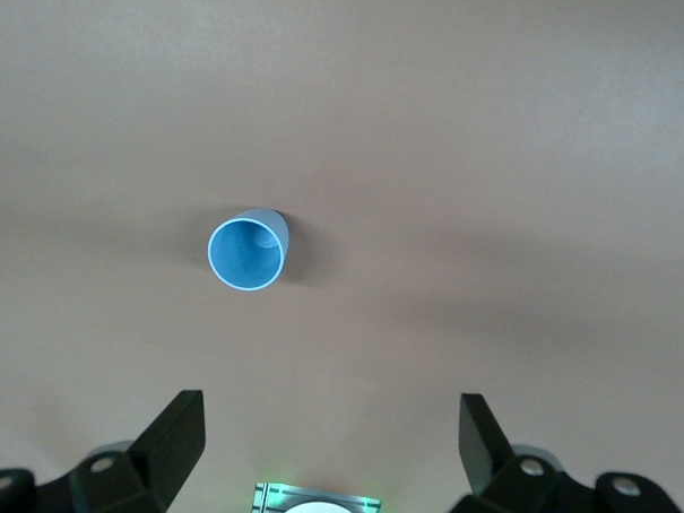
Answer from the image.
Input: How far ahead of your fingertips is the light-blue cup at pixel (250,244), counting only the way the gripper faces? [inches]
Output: Still 15.0in.
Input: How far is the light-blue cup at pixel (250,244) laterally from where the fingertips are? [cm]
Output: Something like 12.6cm left.
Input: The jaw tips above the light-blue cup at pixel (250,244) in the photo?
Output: No.
